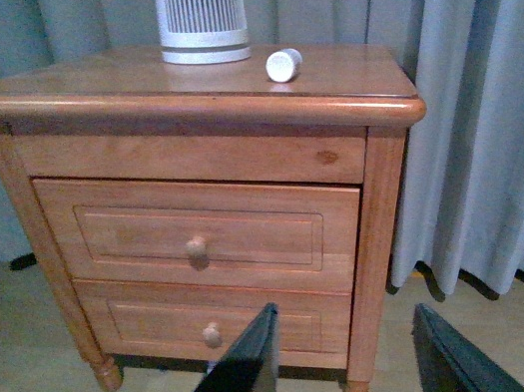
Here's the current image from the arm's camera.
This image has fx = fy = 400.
* **fingertip-to-medicine bottle @ (283,64) lateral offset:** 38 millimetres to the left.
* **remaining gripper advance to the medicine bottle @ (283,64):** 371 millimetres.
